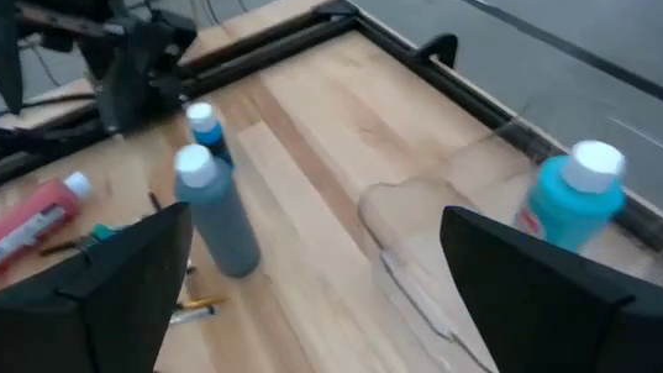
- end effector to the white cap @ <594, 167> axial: 5.2 inches.
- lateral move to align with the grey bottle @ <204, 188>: Left 2.7 inches.
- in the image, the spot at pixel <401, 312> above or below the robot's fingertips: Below.
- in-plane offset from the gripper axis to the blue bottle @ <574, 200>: Right 7.2 inches, then down 2.6 inches.
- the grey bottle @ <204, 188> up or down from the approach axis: Down.
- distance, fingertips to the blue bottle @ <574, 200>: 9.4 inches.
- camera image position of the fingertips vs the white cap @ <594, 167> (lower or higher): Lower.
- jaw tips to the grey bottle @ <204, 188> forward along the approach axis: 7.3 inches.
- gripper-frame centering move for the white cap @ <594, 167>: Right 7.3 inches, then down 1.6 inches.
